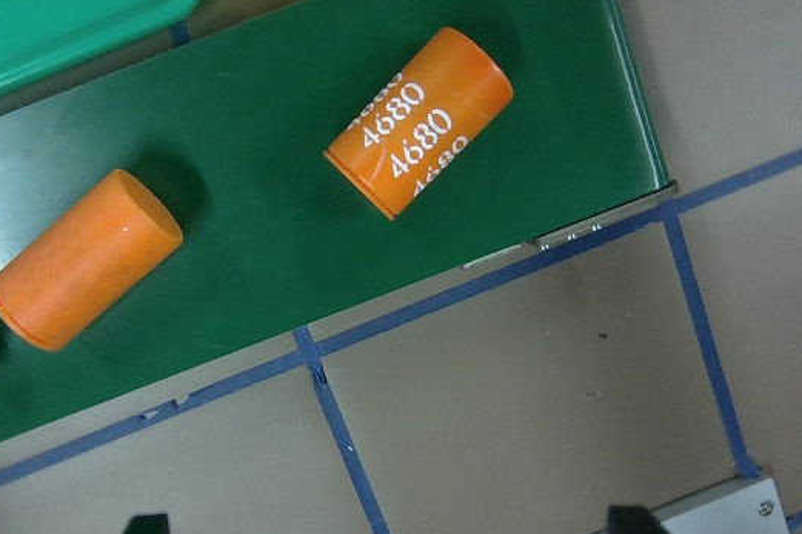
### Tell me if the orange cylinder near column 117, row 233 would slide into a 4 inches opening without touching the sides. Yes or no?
Yes.

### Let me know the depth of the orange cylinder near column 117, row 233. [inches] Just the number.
12.8

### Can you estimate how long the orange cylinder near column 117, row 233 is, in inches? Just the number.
3.5

